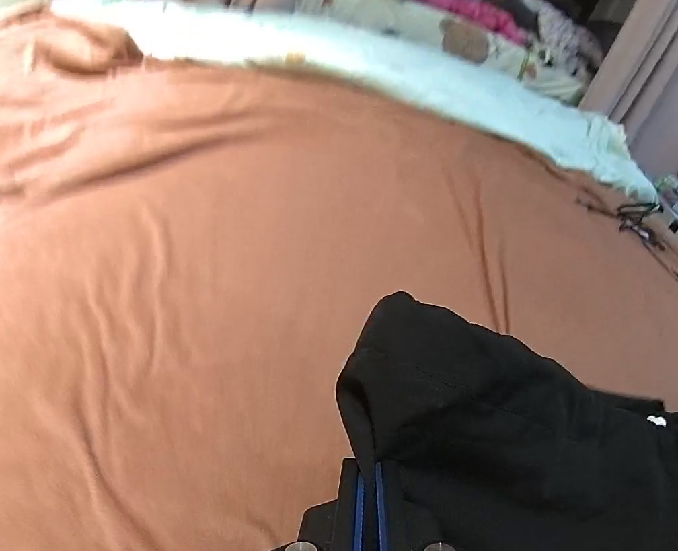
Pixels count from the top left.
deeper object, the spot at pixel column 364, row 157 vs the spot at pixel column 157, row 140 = The spot at pixel column 364, row 157
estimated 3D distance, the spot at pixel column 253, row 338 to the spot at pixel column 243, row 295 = 3.7 centimeters
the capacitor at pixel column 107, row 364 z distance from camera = Not visible
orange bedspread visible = YES
